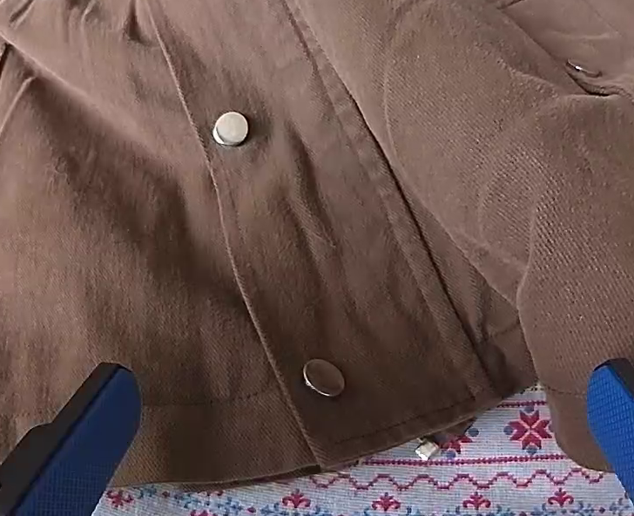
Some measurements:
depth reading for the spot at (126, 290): 7 inches
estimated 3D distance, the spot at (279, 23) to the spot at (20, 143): 5 inches
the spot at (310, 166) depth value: 8 inches
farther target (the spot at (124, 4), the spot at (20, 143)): the spot at (124, 4)
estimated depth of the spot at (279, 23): 8 inches
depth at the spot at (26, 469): 3 inches
